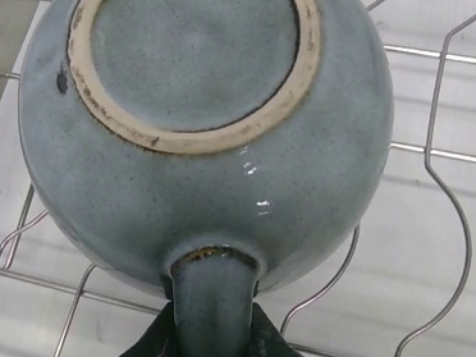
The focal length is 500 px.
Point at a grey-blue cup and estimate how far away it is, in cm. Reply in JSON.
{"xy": [207, 115], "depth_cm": 10.6}
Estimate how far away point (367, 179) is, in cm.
11.9
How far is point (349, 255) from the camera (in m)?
0.22
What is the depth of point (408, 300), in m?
0.21
